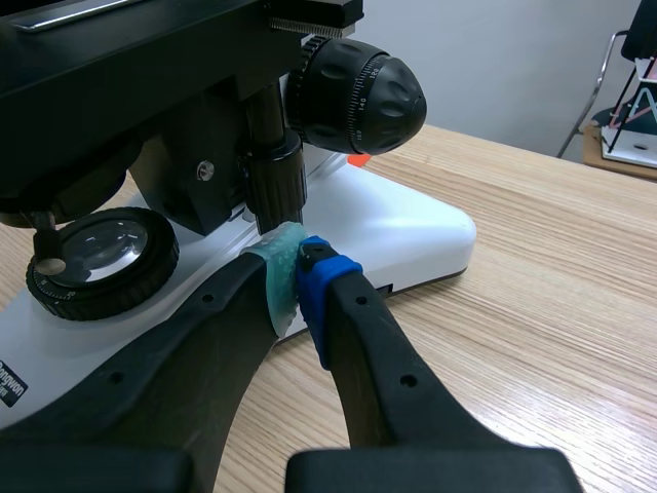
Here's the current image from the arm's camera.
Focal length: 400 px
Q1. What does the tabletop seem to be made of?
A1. The tabletop seems to be made of light wood or a wood-grain laminate.

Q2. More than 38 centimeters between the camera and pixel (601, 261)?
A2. no

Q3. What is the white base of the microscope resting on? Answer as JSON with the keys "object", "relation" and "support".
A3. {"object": "white microscope base", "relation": "on", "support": "table"}

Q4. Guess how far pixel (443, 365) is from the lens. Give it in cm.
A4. 23.3 centimeters

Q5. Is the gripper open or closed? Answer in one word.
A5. Closed

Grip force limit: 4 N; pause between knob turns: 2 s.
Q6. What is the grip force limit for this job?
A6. The grip force limit for this job is 4 N.

